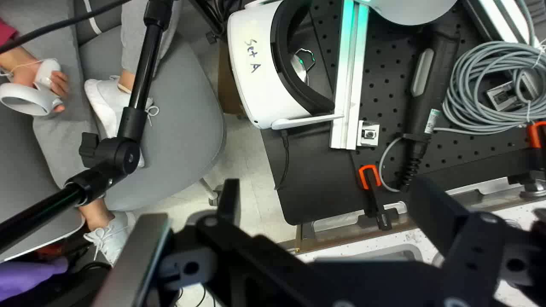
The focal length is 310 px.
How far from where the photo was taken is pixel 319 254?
28.38 inches

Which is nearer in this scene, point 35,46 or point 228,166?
point 35,46

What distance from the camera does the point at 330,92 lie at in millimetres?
550

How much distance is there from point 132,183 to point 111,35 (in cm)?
42.4

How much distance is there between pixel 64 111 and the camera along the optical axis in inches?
31.81

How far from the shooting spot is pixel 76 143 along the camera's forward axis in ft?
2.67

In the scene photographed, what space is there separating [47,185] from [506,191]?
1.16 metres

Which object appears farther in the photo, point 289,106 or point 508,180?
point 508,180

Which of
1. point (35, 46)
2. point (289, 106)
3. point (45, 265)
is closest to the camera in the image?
point (289, 106)

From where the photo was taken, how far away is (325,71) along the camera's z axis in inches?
21.65

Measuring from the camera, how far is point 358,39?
496 millimetres

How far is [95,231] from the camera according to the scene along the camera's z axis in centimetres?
86.6

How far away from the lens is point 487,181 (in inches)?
20.64

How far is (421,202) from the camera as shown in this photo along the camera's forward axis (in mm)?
142

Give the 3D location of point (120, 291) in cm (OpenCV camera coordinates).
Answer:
(-3.7, 3.3, 7.5)

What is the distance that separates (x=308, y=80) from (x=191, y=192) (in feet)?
2.91

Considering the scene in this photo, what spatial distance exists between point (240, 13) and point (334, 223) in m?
0.61

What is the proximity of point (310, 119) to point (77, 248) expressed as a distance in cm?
114.9

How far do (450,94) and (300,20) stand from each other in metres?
0.27

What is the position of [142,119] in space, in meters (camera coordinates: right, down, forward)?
(-0.137, -0.037, 0.330)

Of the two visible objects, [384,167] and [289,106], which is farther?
[384,167]

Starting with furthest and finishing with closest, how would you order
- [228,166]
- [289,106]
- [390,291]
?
[228,166]
[289,106]
[390,291]

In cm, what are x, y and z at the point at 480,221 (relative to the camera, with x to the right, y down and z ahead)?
(6.8, 2.2, 10.3)
